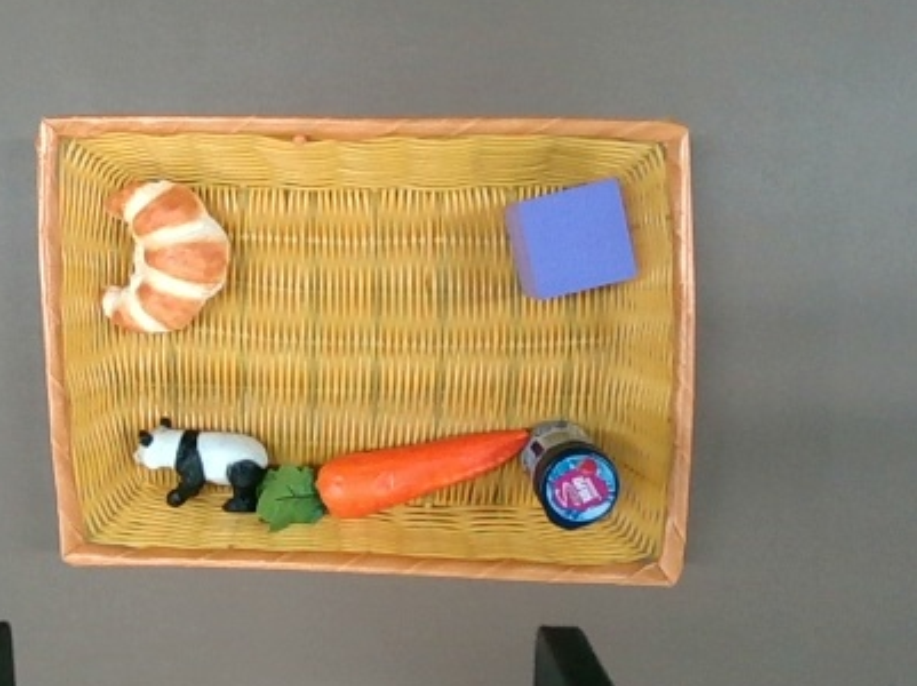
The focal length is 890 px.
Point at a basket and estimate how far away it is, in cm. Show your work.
Location: (371, 323)
Opposite edges: (47, 348), (692, 352)
Size in the image = √((692 − 47)² + (352 − 348)²) = 645 px
True size ≈ 39.9 cm
Depth = focal length × true size ÷ size in the image = 890 × 39.9 ÷ 645 = 55.1 cm
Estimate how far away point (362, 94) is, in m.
0.592
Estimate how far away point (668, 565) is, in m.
0.544
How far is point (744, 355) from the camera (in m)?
0.593
